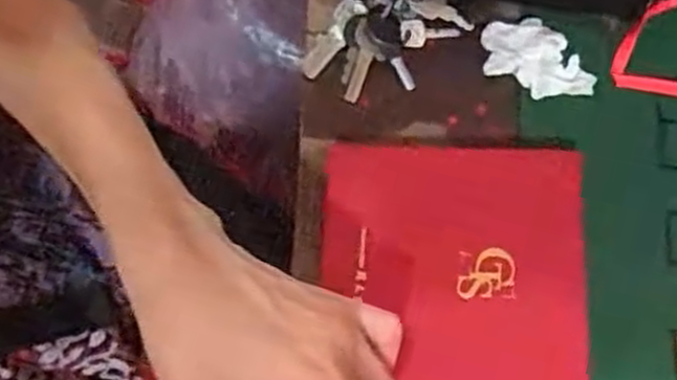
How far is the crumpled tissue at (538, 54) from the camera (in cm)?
46.4
